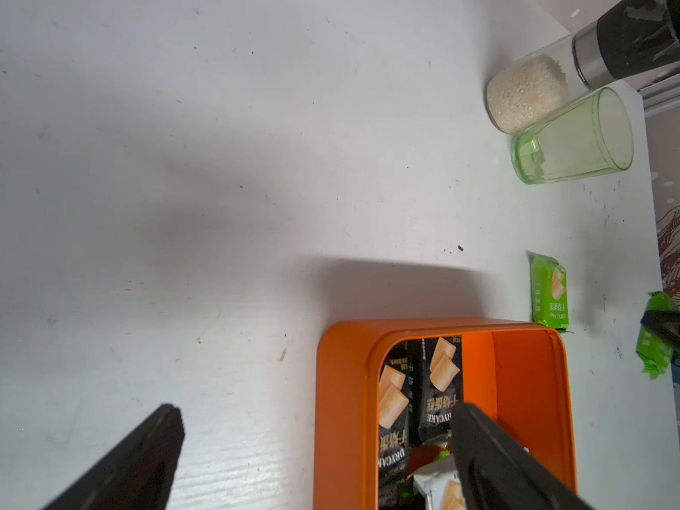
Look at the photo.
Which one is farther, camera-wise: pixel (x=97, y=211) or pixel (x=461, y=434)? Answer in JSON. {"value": "pixel (x=97, y=211)"}
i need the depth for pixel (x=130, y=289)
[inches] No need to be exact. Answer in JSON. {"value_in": 6}
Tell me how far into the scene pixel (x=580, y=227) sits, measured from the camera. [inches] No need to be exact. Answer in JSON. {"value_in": 16}
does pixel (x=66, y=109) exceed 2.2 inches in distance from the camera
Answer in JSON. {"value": true}
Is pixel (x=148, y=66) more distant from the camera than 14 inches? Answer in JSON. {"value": false}
